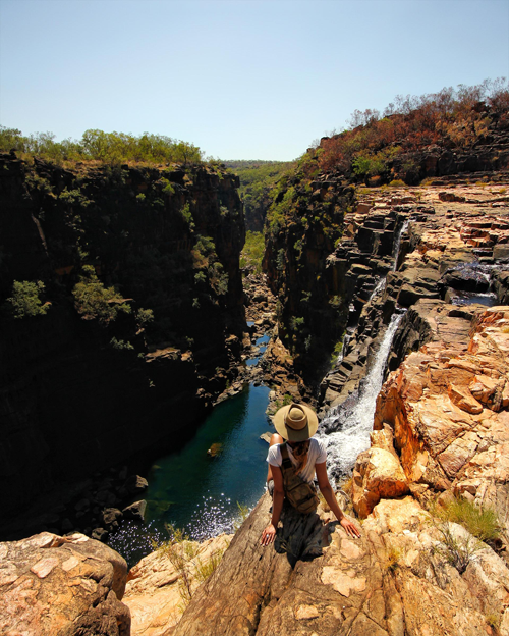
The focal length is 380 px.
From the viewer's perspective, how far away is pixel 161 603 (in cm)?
588

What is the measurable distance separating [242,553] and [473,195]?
24449 mm

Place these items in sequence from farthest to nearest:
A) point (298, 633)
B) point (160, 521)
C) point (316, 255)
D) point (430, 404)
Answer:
point (316, 255), point (160, 521), point (430, 404), point (298, 633)

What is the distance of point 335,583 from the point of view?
3793 millimetres

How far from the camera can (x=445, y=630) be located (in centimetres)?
327

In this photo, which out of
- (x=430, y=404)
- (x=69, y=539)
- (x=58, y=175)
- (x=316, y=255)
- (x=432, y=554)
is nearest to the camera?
(x=432, y=554)

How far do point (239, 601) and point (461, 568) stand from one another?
229 cm

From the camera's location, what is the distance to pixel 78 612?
3699mm

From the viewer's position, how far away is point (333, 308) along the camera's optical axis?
2878 cm

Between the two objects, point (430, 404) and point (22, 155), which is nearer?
point (430, 404)

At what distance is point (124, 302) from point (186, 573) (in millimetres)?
24211

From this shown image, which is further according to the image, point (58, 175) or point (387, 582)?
point (58, 175)

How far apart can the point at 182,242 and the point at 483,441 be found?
108 feet

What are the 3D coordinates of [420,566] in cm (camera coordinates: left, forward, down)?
(-174, 395, 258)

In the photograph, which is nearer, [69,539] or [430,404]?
[69,539]

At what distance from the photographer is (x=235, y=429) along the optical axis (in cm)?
3027

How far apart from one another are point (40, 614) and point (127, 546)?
66.1 feet

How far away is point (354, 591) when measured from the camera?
371 cm

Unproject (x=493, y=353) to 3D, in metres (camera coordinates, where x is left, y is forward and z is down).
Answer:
(-4.65, 7.38, 0.68)

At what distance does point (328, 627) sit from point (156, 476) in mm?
25302

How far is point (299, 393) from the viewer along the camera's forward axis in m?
32.2

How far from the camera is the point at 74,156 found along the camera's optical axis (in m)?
31.2

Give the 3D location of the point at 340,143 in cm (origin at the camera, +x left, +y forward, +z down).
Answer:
(-879, 3872, -1785)
